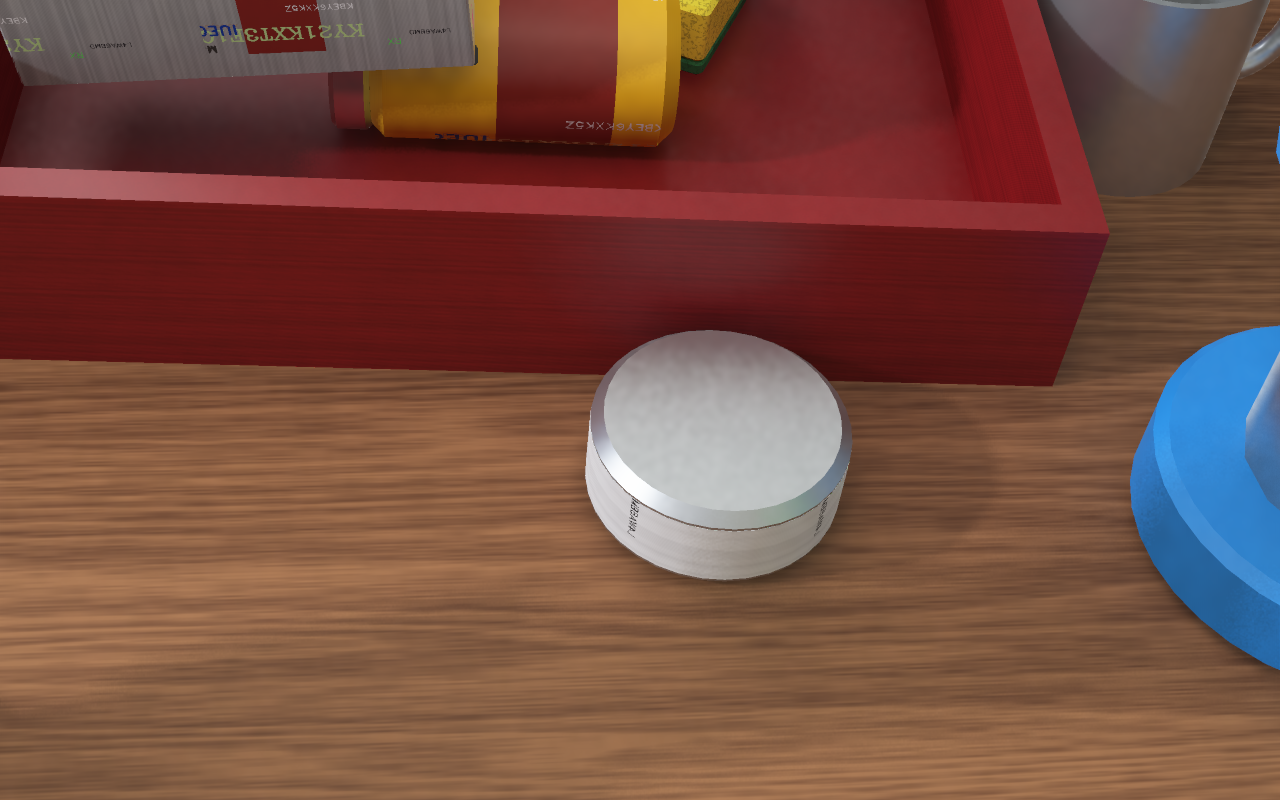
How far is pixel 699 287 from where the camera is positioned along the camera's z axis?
0.602 meters

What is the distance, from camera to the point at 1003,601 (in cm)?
58.1

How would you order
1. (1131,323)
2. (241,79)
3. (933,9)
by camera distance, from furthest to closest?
(933,9)
(241,79)
(1131,323)

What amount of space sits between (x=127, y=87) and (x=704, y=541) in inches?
12.52

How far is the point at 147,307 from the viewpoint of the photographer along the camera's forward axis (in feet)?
1.965

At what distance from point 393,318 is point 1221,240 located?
0.330 m

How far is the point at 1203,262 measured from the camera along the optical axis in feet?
2.292

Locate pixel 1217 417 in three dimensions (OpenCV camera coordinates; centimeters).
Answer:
(19.1, 0.6, 59.5)

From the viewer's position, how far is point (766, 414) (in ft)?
1.900

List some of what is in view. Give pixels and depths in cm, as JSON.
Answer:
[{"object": "can", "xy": [716, 454], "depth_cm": 56.6}]

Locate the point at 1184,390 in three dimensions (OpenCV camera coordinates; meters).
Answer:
(0.182, -0.003, 0.602)

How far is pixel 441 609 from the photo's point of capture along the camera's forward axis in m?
0.561

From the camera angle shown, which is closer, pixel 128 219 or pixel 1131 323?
pixel 128 219

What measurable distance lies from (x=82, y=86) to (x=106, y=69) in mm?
86

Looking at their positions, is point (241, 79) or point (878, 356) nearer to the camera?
point (878, 356)

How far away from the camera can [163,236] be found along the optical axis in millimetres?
575

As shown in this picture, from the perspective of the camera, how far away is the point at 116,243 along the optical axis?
0.577m

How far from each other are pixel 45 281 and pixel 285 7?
12.2cm
